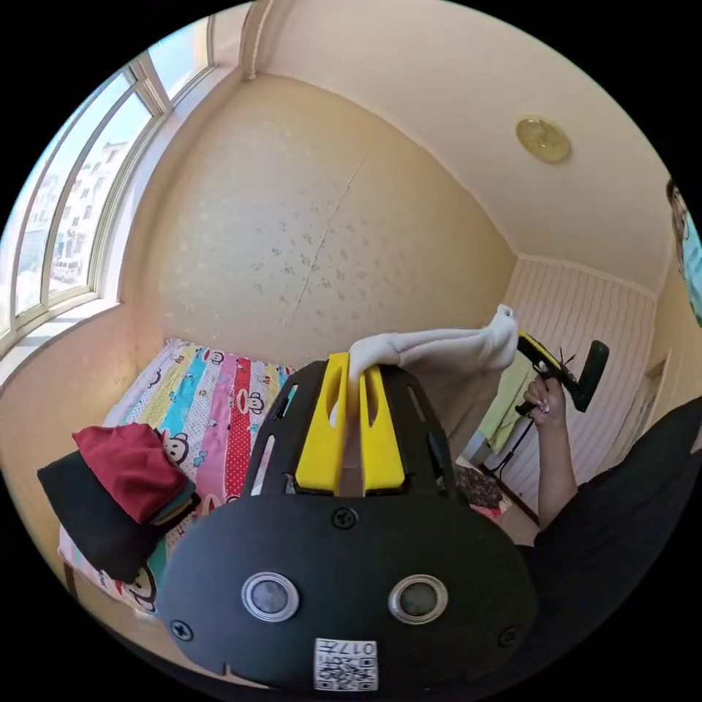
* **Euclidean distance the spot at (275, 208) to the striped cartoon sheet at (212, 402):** 145 cm.
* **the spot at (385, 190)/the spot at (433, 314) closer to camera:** The spot at (385, 190).
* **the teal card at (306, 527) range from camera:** No teal card visible.
